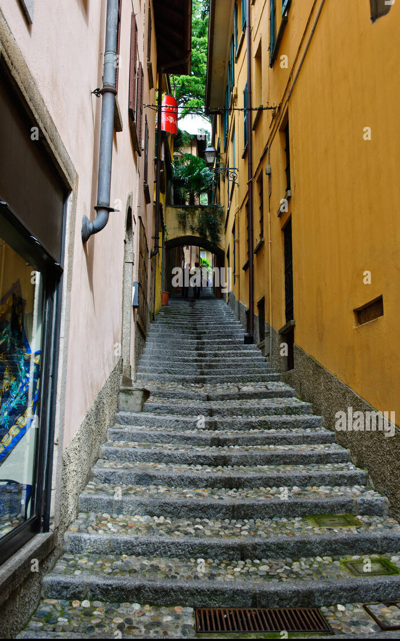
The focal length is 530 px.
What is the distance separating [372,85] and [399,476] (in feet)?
10.3

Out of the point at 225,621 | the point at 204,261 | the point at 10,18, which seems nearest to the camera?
the point at 10,18

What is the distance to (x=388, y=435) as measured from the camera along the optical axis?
4.09 m

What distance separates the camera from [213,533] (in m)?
3.88

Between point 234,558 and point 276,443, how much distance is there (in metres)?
1.83

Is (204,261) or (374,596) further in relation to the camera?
(204,261)

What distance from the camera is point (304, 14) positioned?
6710 mm

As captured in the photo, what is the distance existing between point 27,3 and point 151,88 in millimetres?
9663

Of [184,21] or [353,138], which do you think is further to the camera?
[184,21]

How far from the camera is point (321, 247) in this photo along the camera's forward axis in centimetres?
594

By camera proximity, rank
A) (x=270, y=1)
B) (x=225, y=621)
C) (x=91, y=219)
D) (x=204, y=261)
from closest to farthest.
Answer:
(x=225, y=621)
(x=91, y=219)
(x=270, y=1)
(x=204, y=261)

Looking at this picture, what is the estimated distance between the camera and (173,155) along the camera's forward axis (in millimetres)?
23855

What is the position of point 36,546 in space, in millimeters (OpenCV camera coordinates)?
(-938, 1299, 3085)

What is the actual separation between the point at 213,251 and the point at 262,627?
16.8 meters

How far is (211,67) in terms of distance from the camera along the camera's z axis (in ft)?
58.4

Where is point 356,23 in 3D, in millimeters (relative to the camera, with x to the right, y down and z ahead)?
(1430, -2716, 4744)

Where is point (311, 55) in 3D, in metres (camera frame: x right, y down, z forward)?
(1.37, -3.25, 6.38)

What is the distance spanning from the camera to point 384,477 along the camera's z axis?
420cm

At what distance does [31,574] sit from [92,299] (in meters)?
2.35

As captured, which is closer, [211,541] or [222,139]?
[211,541]

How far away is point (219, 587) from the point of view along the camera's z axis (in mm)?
3242

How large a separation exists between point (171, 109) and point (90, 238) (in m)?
10.3

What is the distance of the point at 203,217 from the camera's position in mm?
18876
